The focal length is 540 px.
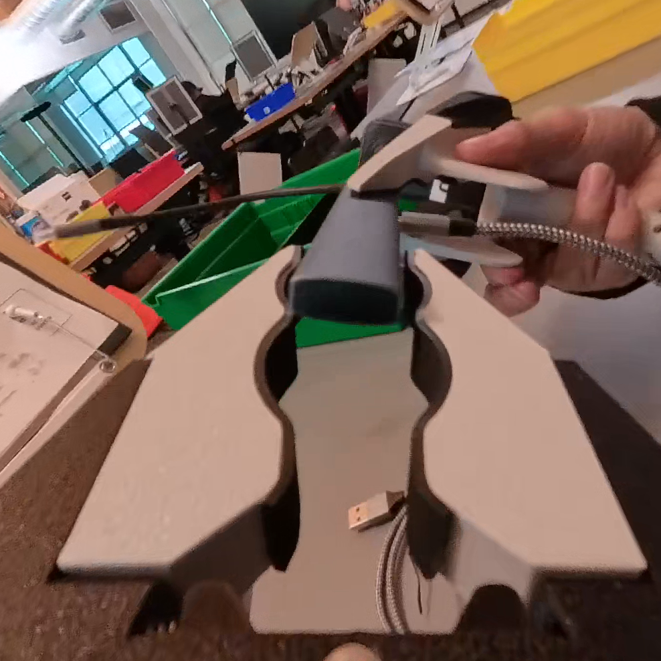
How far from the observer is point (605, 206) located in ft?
0.710

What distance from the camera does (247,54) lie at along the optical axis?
433.6 cm

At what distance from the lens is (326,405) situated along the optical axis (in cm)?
41.7

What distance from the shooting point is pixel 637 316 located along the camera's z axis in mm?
303

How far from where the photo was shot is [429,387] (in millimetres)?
105

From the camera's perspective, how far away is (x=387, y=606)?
255mm

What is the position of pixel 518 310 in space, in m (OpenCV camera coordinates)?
(0.080, -0.009, 0.221)

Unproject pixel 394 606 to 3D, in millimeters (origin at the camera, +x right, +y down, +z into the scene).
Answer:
(31, 126, 251)

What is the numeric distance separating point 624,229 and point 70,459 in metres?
0.218

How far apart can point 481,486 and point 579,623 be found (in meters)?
0.019

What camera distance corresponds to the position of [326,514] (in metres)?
0.327

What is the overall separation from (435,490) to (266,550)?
24 mm

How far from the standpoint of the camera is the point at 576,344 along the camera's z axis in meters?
0.313

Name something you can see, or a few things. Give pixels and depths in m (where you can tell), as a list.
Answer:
- grey USB hub (344, 259): 0.118 m
- green bin (243, 259)
